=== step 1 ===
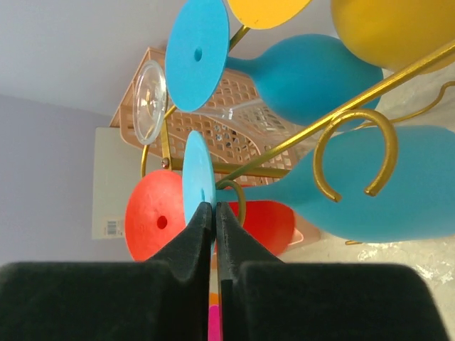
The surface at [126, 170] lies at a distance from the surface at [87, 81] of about 22 cm.
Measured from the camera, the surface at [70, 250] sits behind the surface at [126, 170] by 11 cm.
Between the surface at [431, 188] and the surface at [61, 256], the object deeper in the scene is the surface at [61, 256].
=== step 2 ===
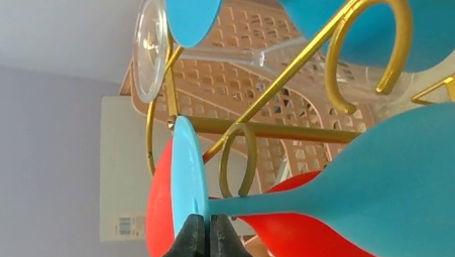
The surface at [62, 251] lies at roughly 78 cm from the camera.
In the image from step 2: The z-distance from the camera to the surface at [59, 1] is 63 cm.
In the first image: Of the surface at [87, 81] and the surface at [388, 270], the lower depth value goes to the surface at [388, 270].
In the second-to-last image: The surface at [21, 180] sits 70 cm from the camera.
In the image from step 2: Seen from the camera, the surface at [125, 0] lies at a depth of 63 cm.
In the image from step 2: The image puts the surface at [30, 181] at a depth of 79 cm.
